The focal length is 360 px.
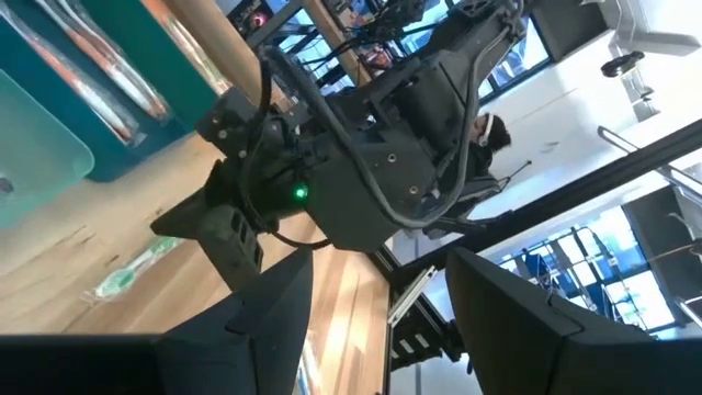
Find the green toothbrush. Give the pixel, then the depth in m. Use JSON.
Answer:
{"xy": [129, 272], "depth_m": 0.319}

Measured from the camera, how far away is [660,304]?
167.09 inches

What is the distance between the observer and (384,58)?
2014 mm

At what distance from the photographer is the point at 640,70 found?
3.720 metres

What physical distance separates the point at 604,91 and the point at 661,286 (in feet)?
8.044

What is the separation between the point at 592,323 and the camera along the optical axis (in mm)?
62

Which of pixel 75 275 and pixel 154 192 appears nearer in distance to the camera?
pixel 75 275

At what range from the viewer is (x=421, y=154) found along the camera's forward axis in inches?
8.17

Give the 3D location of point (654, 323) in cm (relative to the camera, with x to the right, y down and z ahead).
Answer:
(366.2, 148.5, 427.5)

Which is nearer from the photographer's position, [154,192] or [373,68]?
[154,192]

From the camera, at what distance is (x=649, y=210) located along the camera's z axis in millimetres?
4239

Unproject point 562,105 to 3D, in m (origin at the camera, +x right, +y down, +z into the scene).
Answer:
(2.413, -1.098, 4.070)

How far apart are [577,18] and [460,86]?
473.3cm

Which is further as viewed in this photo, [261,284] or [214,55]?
[214,55]

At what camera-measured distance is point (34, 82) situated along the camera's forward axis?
286mm

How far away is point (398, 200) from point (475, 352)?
133mm

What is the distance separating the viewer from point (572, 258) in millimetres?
4508

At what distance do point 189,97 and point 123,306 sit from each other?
272mm
